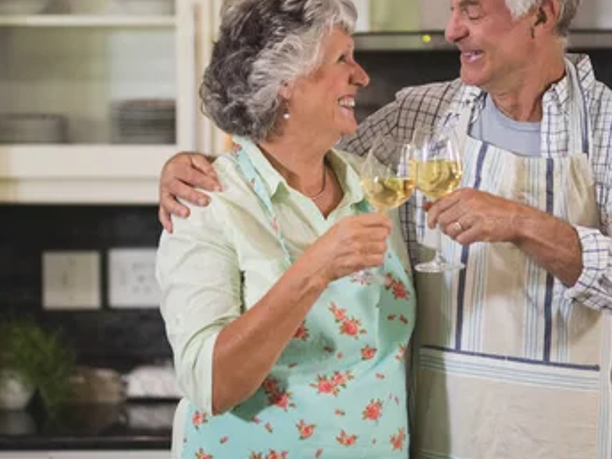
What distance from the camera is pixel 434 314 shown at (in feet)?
8.63

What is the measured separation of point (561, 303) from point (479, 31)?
460 mm

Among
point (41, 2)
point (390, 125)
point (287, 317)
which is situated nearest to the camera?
point (287, 317)

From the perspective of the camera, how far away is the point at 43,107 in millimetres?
4035

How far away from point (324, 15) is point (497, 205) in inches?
15.8

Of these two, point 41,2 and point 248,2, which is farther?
point 41,2

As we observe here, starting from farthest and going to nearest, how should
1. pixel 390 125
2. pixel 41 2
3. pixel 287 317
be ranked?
pixel 41 2, pixel 390 125, pixel 287 317

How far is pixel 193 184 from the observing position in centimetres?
249

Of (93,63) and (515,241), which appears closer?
(515,241)

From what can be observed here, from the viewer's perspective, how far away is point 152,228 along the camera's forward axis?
14.4 feet

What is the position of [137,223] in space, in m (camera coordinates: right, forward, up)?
(-0.46, 4.39, 0.02)

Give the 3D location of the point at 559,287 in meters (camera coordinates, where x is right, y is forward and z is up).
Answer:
(0.41, 2.58, -0.09)

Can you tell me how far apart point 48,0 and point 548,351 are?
6.37ft

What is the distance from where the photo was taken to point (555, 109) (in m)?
2.64

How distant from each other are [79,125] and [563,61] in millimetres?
1669

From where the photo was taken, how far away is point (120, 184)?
13.1 ft

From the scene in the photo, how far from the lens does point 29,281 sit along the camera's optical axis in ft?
14.5

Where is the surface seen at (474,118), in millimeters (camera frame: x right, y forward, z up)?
(283, 2714, 187)

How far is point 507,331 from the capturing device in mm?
2585

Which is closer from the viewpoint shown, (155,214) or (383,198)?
(383,198)

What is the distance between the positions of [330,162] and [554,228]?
1.34ft

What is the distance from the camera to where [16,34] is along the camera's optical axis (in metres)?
4.04

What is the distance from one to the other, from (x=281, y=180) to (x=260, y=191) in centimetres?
4
